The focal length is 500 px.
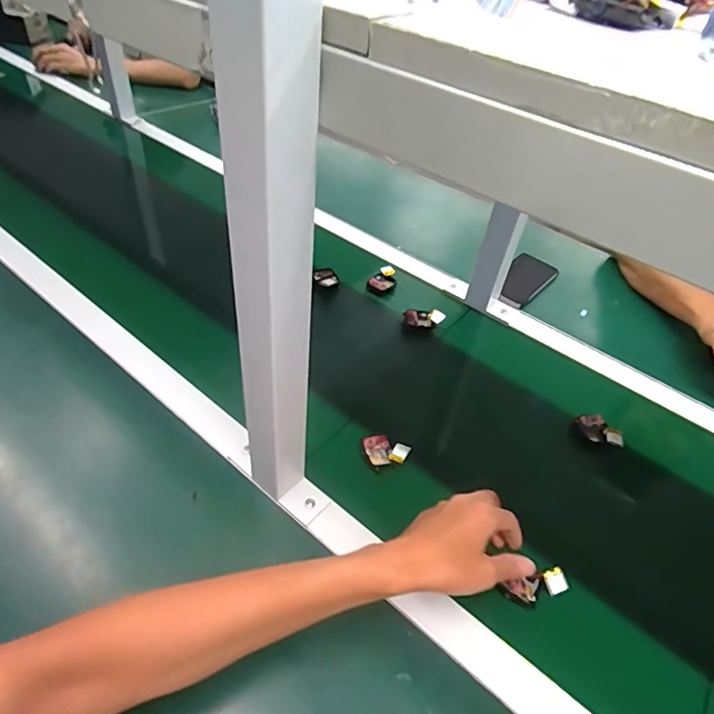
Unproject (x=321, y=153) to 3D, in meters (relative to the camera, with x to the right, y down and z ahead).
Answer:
(-0.079, -0.455, 1.111)

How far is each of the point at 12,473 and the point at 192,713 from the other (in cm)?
30.5

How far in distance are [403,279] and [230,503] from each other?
45.3cm

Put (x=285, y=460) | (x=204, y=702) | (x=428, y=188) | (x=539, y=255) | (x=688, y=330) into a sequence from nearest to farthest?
(x=204, y=702), (x=285, y=460), (x=688, y=330), (x=539, y=255), (x=428, y=188)

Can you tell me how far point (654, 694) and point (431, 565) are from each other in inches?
8.98

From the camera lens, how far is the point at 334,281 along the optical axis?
774 mm

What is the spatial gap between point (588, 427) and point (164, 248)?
1306 mm

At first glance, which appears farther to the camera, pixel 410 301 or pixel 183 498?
pixel 410 301

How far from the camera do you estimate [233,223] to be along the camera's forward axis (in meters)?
0.317

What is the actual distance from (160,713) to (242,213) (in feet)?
1.209

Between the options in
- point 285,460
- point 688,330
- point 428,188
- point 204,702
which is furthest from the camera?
point 428,188

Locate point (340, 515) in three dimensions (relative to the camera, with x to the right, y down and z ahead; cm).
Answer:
(-1.7, 16.1, 50.3)

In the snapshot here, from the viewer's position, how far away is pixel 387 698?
0.396 m

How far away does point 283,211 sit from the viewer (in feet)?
0.961

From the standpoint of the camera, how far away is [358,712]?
1.278 feet

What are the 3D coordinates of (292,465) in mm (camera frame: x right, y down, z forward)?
(-64, 107, 492)

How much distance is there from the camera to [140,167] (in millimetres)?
1220

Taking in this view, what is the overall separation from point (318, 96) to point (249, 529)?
15.70 inches

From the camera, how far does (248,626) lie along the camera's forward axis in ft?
1.123

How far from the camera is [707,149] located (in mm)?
178

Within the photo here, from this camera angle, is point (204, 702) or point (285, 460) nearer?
point (204, 702)

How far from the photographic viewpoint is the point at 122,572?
47.0cm

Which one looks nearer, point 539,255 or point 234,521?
point 234,521
